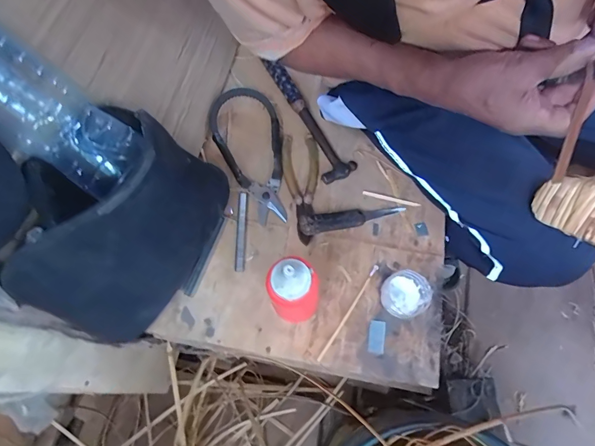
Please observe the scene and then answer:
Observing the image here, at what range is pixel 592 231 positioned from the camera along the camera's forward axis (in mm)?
349

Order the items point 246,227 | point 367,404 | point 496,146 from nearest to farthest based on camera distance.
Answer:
point 496,146 < point 246,227 < point 367,404

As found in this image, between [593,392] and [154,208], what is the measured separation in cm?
88.9

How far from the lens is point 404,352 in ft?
1.467

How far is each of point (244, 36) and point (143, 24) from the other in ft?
0.506

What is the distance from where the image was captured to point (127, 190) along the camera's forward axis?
0.997 feet

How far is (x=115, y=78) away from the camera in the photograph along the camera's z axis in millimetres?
391

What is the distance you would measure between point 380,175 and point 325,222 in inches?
4.85

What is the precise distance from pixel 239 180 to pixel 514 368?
0.659 m

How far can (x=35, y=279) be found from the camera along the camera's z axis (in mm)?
303

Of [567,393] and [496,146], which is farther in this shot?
[567,393]

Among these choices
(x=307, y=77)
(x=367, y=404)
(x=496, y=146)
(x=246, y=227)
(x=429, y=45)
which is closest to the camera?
(x=429, y=45)

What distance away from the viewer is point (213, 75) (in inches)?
21.68

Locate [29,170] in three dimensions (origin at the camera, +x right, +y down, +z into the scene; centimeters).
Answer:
(-24.7, -4.9, 33.1)

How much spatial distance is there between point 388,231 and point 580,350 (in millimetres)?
572

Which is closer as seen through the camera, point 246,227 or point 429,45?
point 429,45

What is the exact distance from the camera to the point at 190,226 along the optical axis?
391mm

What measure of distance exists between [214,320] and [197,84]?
33.2 centimetres

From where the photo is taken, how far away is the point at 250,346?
0.444m

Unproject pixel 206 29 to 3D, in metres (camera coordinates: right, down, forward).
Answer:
(-0.136, -0.288, 0.534)

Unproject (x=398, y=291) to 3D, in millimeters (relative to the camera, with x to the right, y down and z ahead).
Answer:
(131, 89, 468)

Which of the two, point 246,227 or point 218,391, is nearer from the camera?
point 246,227

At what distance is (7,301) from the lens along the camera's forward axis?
313mm
